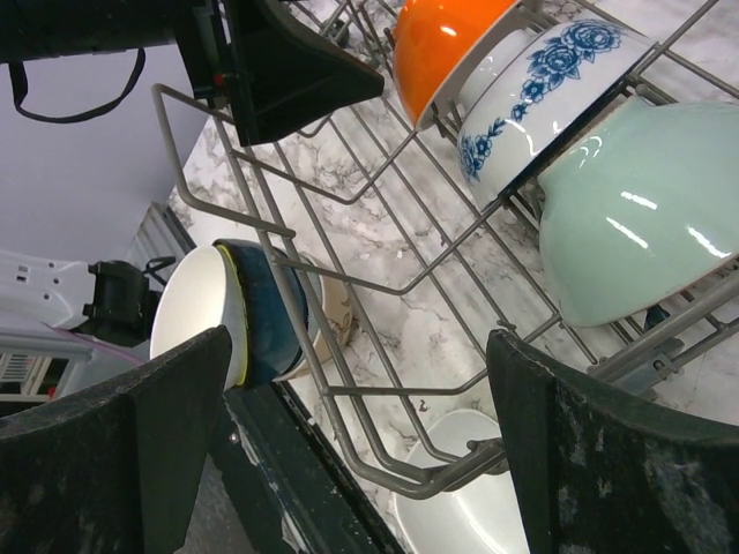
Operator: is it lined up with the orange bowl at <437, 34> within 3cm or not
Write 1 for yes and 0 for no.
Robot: 0
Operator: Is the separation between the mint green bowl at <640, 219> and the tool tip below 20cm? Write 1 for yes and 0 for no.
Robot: 1
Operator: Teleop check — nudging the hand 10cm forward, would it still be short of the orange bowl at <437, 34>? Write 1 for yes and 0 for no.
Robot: 1
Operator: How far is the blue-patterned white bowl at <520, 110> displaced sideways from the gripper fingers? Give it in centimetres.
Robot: right: 7.4
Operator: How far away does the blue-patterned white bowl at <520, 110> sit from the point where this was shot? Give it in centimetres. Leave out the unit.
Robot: 20.7
